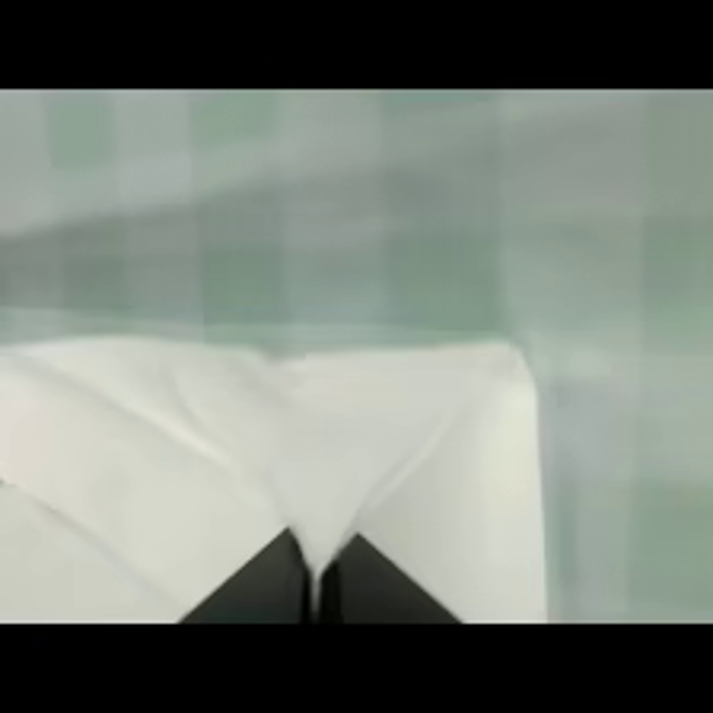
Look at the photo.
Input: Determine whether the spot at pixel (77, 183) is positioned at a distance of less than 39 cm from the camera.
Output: yes
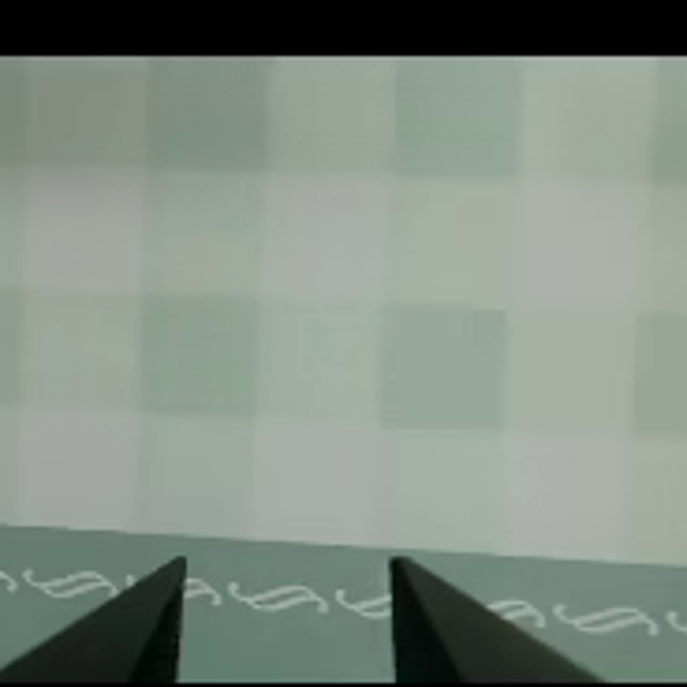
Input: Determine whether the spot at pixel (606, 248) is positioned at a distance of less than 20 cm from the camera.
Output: no
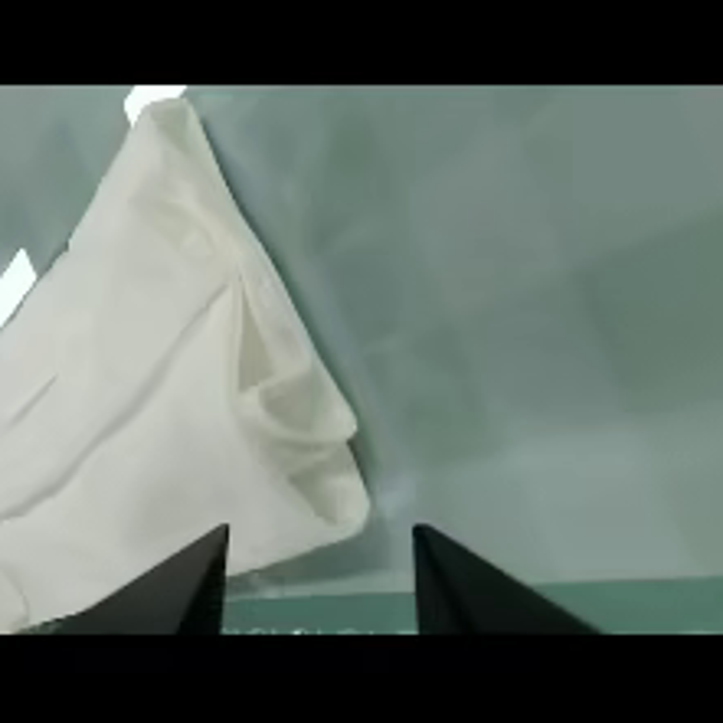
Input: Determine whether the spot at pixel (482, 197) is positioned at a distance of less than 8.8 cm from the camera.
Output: no
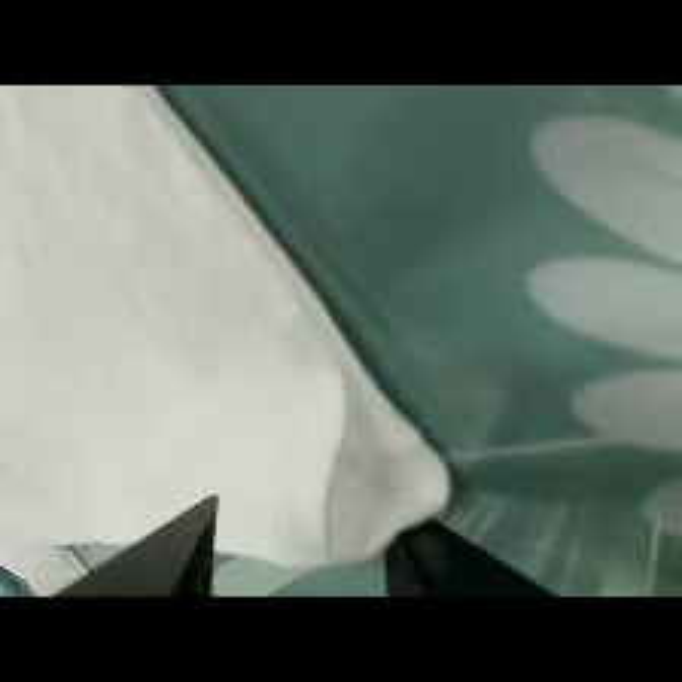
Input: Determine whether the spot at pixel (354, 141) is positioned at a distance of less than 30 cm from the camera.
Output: yes
